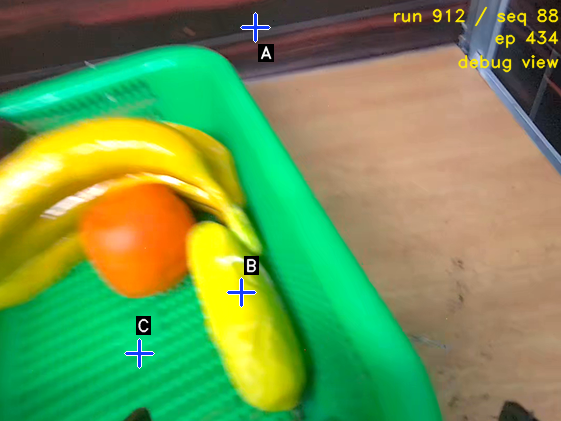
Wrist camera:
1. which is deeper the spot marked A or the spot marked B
The spot marked A
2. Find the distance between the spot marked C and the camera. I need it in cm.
24.9 centimetres
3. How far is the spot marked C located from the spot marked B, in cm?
9.3 centimetres
